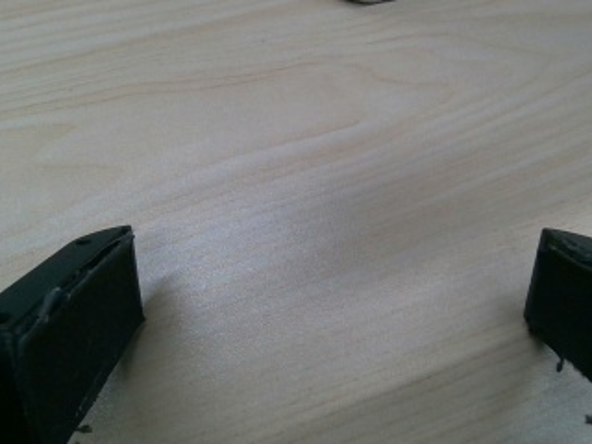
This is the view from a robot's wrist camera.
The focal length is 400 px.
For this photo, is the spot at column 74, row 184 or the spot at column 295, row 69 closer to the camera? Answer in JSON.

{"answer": "spot at column 74, row 184"}

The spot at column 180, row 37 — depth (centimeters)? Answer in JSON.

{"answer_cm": 17}

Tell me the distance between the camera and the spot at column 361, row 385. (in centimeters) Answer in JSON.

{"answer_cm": 12}

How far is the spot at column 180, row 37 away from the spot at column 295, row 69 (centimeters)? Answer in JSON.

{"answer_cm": 5}

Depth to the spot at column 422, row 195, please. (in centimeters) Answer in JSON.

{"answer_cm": 14}

